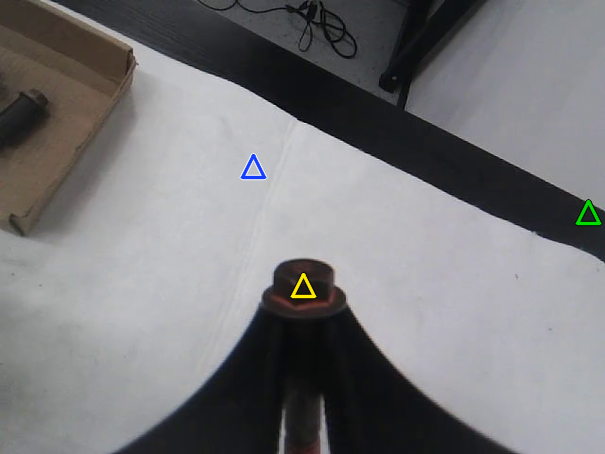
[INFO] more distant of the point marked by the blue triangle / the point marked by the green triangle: the point marked by the green triangle
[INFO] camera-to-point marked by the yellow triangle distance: 0.108 metres
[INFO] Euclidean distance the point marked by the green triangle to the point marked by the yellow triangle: 0.518 metres
